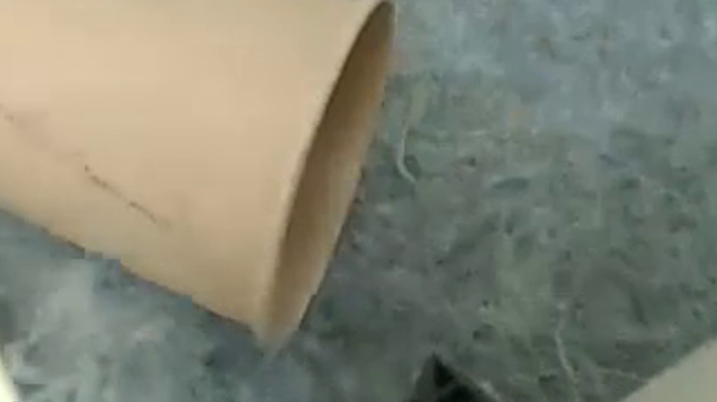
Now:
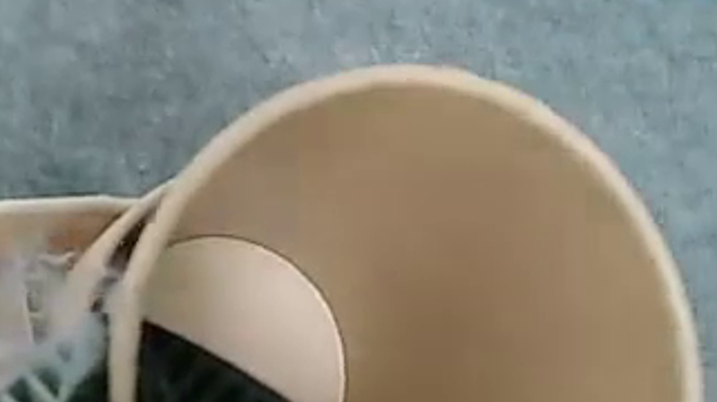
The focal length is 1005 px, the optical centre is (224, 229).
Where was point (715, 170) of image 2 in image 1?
out of view
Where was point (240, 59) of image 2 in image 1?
out of view
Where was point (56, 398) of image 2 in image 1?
on the gripper
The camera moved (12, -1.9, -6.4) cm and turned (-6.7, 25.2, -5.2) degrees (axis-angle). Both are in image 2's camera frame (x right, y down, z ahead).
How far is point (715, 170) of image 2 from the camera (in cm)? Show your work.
In image 1: out of view, so can't triangulate
Depth by eye ≈ 55.4 cm
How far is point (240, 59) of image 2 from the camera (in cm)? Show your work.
In image 1: out of view, so can't triangulate
Depth by eye ≈ 43.5 cm
